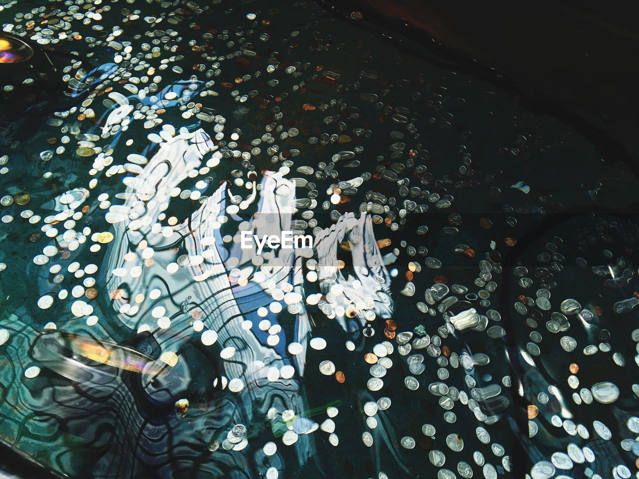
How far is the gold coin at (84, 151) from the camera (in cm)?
78.6
